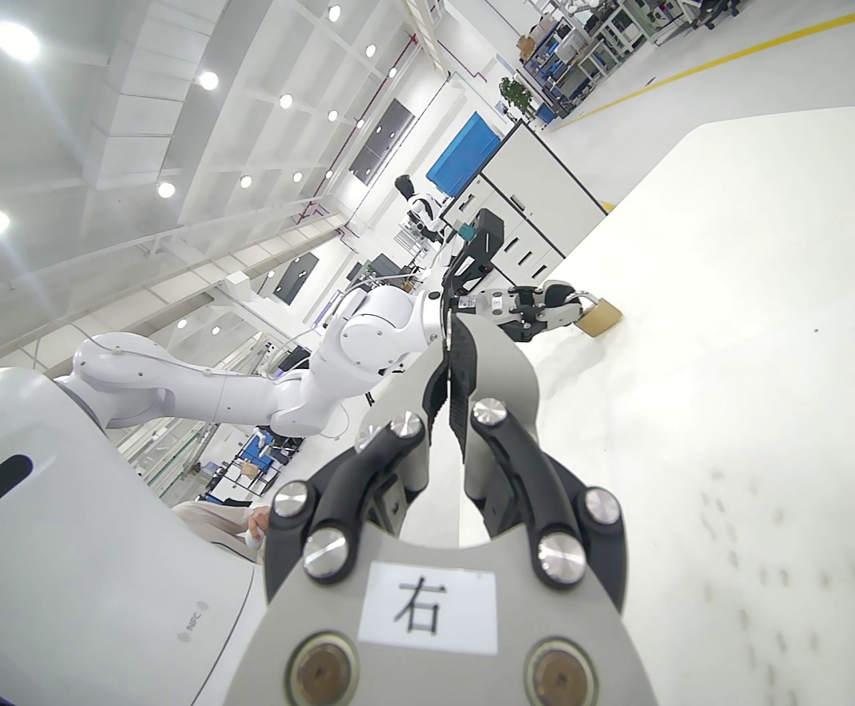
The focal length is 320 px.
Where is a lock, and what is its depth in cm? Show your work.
Position in the image: (599, 317)
Edge pixels: (580, 329), (601, 299)
Apparent size = sqrt((601 - 580)^2 + (329 - 299)^2) = 37 px
True size ≈ 4.1 cm
Distance = focal length * true size / apparent size = 320 * 4.1 / 37 = 35.5 cm
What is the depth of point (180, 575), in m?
0.320
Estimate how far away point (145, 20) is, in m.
2.149
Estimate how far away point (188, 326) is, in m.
4.752
